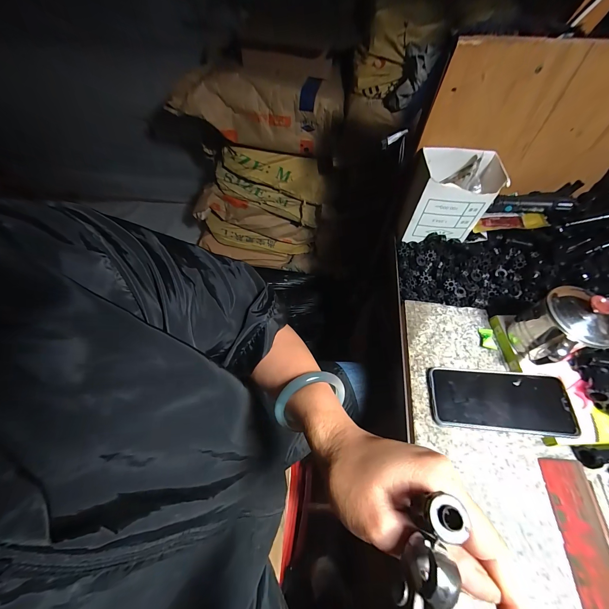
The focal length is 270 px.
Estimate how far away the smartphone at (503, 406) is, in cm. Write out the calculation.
Edge pixels: (429, 396), (573, 410)
Physical size across the line of sight ≈ 18.5 cm
Size in pixels = √((573 - 429)² + (410 - 396)²) = 145 px
Depth = focal length × physical size / size in pixels = 270 × 18.5 / 145 = 34.4 cm
